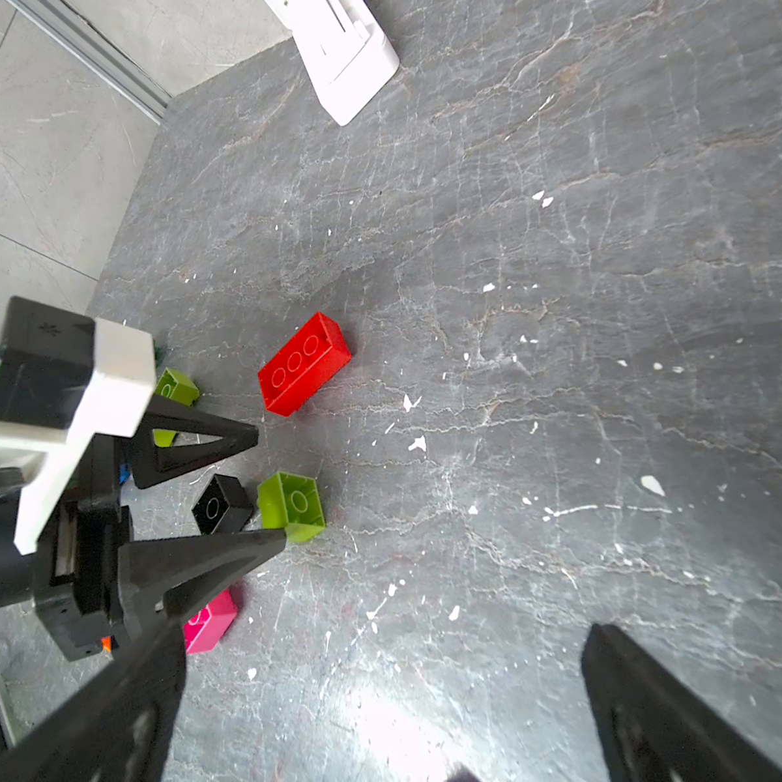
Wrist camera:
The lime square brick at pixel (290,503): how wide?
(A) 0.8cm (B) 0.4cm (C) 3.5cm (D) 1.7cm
C
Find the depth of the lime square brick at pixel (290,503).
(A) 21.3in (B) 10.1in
B
